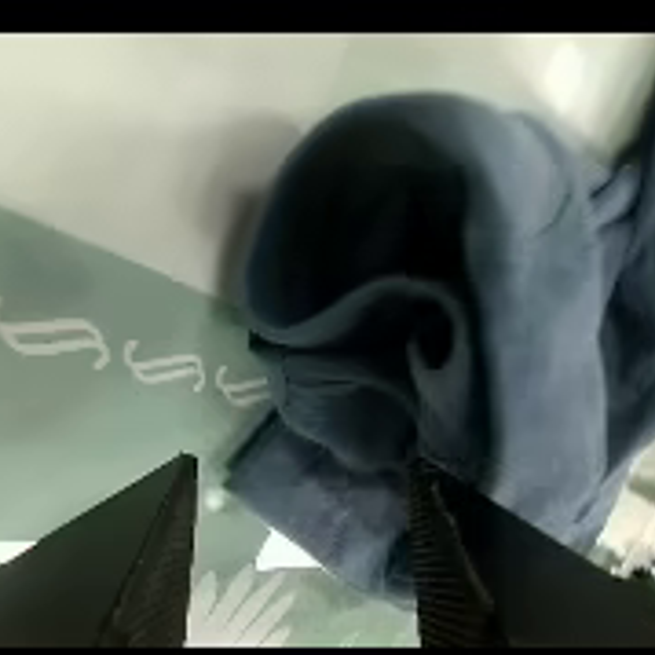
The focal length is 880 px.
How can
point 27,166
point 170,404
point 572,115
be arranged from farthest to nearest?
point 572,115 > point 170,404 > point 27,166

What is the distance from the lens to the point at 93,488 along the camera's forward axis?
0.195 m

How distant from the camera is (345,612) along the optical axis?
1.137ft

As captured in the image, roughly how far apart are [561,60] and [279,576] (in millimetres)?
188

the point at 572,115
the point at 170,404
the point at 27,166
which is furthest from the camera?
the point at 572,115

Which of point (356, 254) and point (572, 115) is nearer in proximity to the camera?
point (356, 254)

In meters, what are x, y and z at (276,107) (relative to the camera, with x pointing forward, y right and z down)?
(0.189, -0.011, -0.047)

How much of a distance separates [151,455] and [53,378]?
0.041 metres

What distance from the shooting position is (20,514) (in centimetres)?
18.0

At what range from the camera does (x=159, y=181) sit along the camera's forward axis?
172mm

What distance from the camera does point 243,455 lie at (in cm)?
23.6

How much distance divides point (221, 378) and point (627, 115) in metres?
0.205

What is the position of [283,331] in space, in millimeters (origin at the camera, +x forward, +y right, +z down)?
(205, -10, 1)

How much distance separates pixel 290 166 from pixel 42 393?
71 millimetres

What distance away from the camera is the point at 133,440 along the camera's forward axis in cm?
19.9

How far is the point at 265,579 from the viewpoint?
0.279m

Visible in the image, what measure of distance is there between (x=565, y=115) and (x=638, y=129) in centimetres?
7.0

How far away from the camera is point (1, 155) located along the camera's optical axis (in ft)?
0.469

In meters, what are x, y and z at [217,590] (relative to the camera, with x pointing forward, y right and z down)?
(0.259, -0.033, 0.079)

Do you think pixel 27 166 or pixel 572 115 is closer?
pixel 27 166

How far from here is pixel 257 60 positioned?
0.179m

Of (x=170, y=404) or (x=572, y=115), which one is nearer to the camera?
(x=170, y=404)
